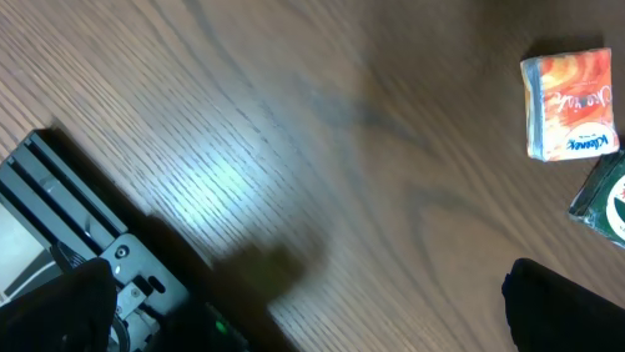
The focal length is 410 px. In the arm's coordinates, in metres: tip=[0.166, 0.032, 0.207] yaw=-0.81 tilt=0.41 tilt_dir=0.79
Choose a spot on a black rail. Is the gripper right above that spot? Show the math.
Black rail: pixel (91, 240)
Spot straight below the gripper: (308, 170)
Gap right in the picture ≈ -0.163 m
Gap up in the picture ≈ -0.054 m
Picture right, in the arm's axes = (cos(yaw), sin(yaw)) = (cos(-0.81), sin(-0.81)) = (0.689, -0.724)
Picture up, in the arm's axes = (-sin(yaw), cos(yaw)) = (0.724, 0.689)
Move = gap right · picture right + gap up · picture up = -0.163 · (0.689, -0.724) + (-0.054) · (0.724, 0.689) = (-0.151, 0.081) m
New position = tip + move = (0.166, 0.032) + (-0.151, 0.081) = (0.015, 0.113) m
Length of the move = √((-0.151)² + 0.081²) = 0.171 m
Lined up (within 0.02 m)? 0.171 ≥ 0.02, so no
